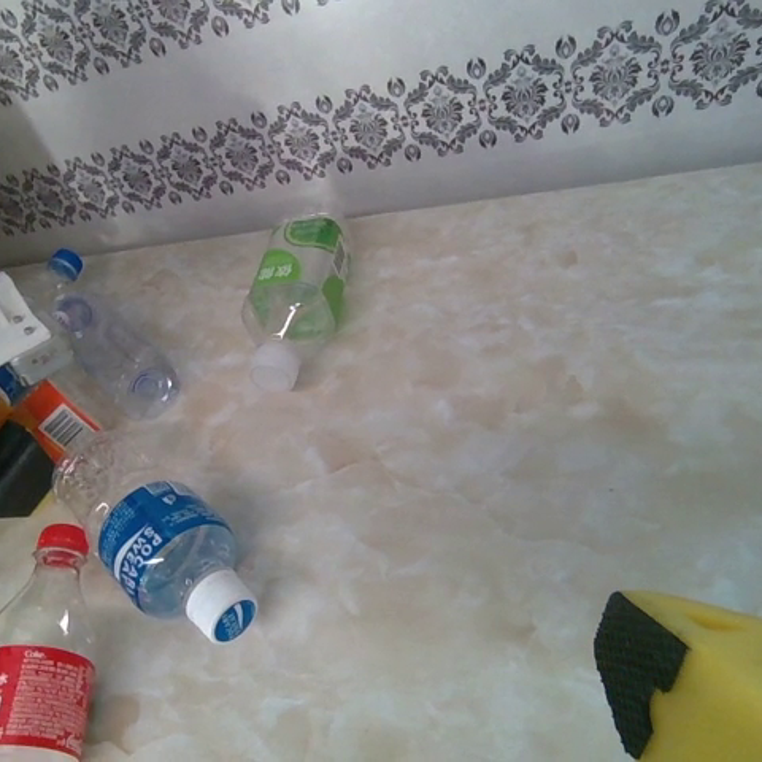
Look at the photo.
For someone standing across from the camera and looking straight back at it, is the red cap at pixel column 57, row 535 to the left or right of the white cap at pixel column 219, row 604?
right
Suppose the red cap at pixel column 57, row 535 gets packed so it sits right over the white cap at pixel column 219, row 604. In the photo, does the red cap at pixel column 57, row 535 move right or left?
right
